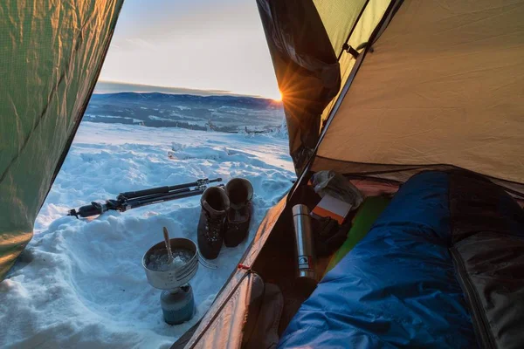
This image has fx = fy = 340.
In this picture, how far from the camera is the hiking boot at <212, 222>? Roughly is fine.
1.20 metres.

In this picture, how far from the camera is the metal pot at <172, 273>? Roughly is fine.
0.86 metres.

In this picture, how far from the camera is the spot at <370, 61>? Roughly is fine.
1.18 metres.

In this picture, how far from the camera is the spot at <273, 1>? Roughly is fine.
0.91 metres.

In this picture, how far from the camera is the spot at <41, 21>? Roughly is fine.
0.74 metres.

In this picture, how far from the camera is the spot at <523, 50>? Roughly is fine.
1.01 metres.

